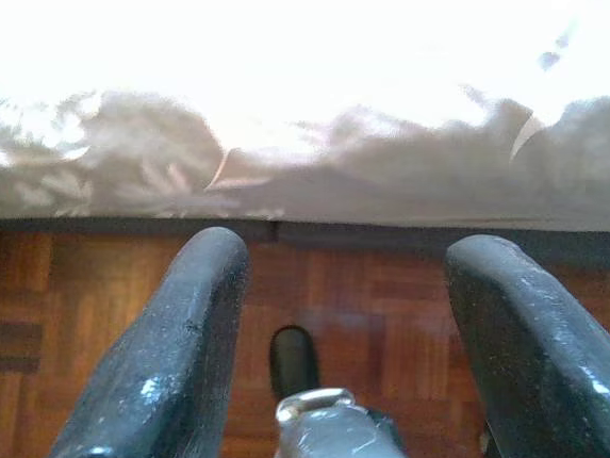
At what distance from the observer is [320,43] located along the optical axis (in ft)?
0.88

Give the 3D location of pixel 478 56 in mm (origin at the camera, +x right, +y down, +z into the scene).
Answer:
(107, -106, 261)

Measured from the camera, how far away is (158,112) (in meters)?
0.28

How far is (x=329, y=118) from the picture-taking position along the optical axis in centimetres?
27.2

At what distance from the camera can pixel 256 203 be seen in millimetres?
348

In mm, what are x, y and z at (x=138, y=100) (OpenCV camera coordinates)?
(-107, -83, 278)

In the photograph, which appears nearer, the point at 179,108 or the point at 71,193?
the point at 179,108

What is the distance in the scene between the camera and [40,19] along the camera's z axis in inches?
10.78

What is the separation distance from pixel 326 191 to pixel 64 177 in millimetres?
191

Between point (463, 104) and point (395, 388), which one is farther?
point (395, 388)

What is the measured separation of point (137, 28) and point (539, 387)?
29.3 cm

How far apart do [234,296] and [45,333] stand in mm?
743

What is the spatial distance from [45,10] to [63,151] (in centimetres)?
8.9

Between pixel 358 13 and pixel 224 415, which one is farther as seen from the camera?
pixel 358 13

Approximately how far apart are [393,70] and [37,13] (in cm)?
22.7

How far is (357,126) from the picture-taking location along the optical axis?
0.27 m

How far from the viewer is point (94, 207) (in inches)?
14.24

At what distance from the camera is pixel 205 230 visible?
0.10 meters

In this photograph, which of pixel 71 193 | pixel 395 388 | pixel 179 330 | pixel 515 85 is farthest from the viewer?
pixel 395 388

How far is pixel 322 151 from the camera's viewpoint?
11.10 inches

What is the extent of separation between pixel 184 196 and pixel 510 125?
0.23 meters

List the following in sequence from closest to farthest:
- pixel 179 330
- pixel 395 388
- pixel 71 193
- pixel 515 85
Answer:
pixel 179 330, pixel 515 85, pixel 71 193, pixel 395 388

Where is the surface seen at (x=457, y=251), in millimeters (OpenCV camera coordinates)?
(35, 5, 98)
